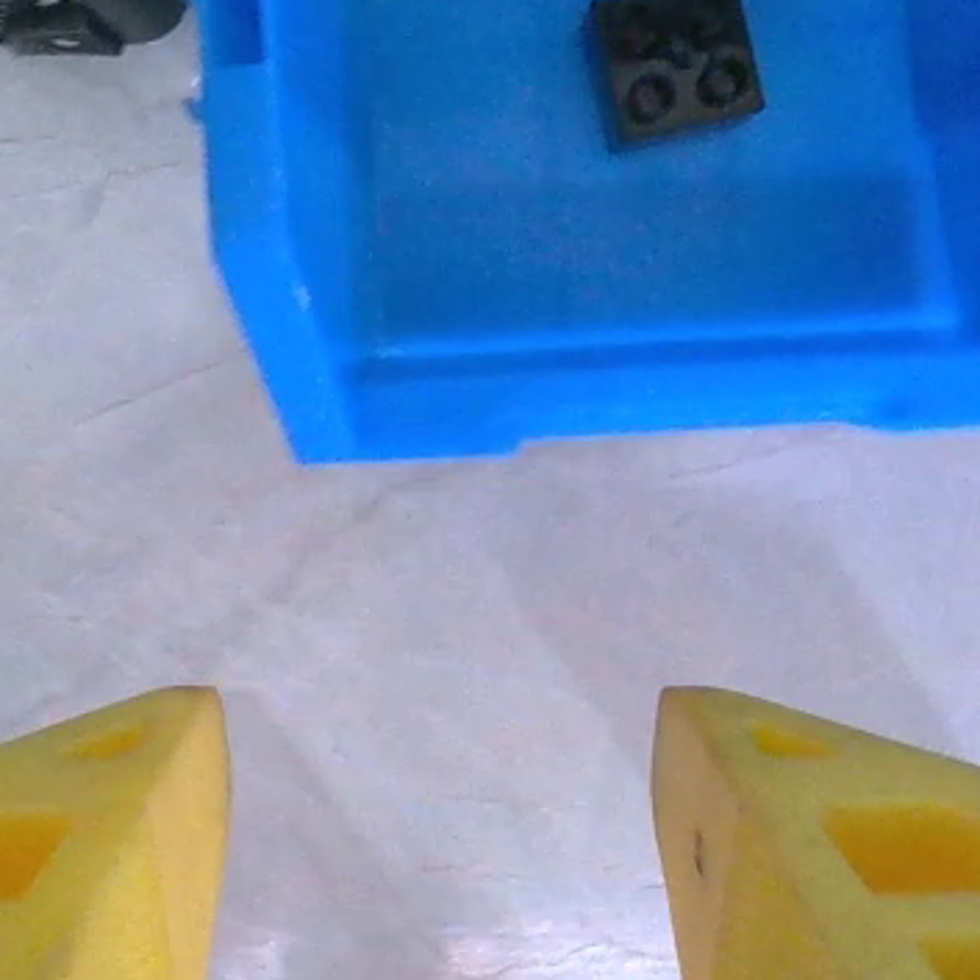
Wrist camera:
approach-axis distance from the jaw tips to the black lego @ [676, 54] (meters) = 0.166
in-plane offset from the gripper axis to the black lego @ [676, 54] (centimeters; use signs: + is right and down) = [+5.2, -2.4]
